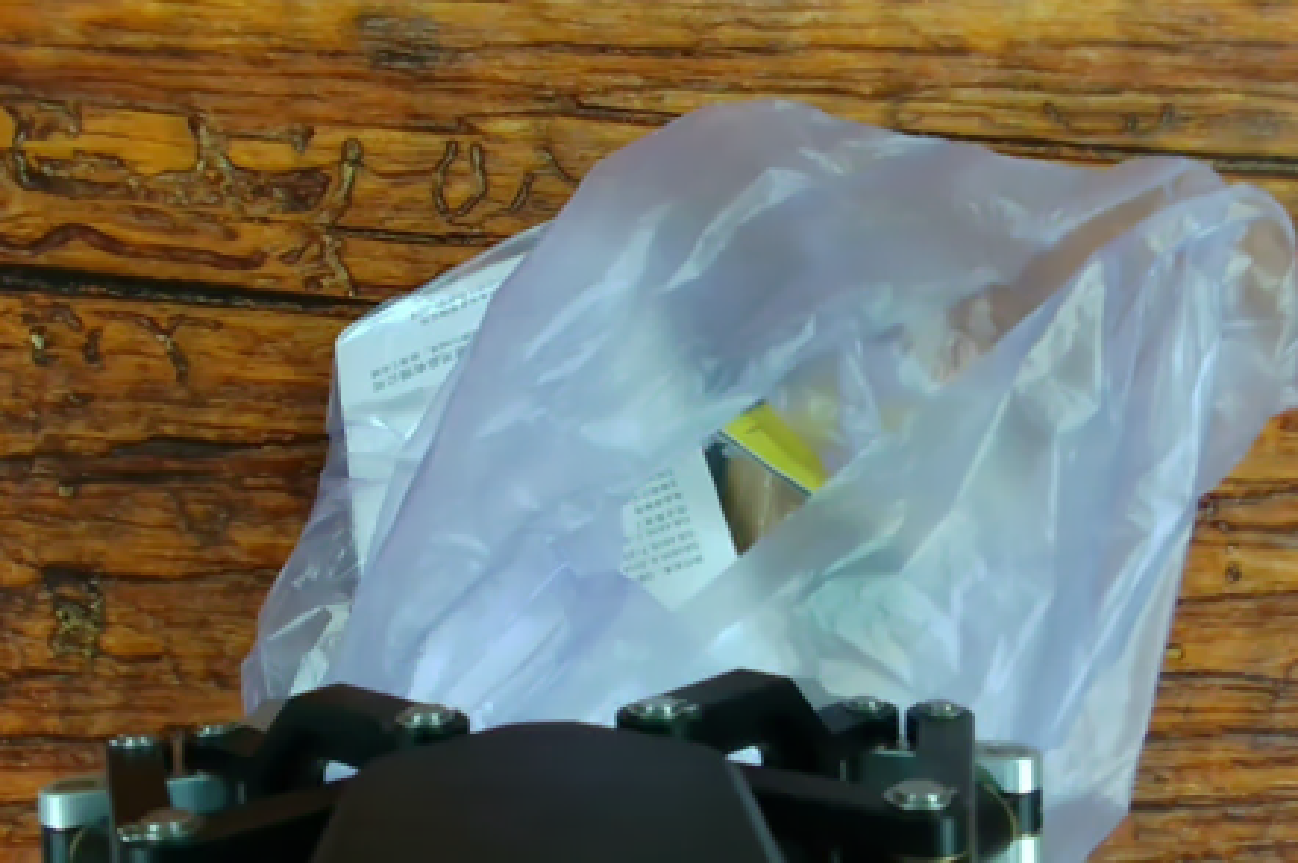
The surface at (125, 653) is 0.000 meters above the work surface.
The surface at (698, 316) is 0.072 meters above the work surface.
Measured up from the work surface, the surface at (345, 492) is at 0.053 meters.
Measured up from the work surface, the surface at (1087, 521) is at 0.112 meters.
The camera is 0.440 meters above the work surface.
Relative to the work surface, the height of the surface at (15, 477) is 0.000 meters.
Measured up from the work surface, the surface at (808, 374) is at 0.071 meters.
